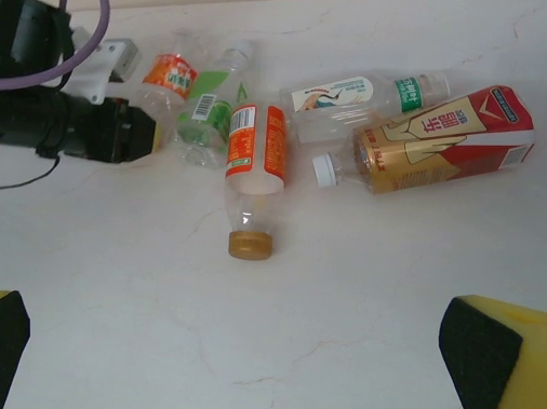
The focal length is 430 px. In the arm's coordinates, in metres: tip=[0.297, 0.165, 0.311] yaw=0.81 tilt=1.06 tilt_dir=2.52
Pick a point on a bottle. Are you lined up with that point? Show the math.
Bottle: pixel (256, 151)
Spot straight below the gripper: (321, 400)
Error right in the image: about -0.034 m
Error up in the image: about 0.207 m
Image right, in the arm's axes = (cos(yaw), sin(yaw)) = (cos(0.81), sin(0.81)) = (0.689, 0.724)
Image up, in the arm's axes = (-sin(yaw), cos(yaw)) = (-0.724, 0.689)
Move = error right * image right + error up * image up = -0.034 * (0.689, 0.724) + 0.207 * (-0.724, 0.689) = (-0.173, 0.118) m
Goal = tip + move = (0.297, 0.165) + (-0.173, 0.118) = (0.124, 0.283) m
Distance to move = sqrt((-0.173)^2 + 0.118^2) = 0.209 m
Lined up (within 0.02 m)? 0.209 >= 0.02, so no
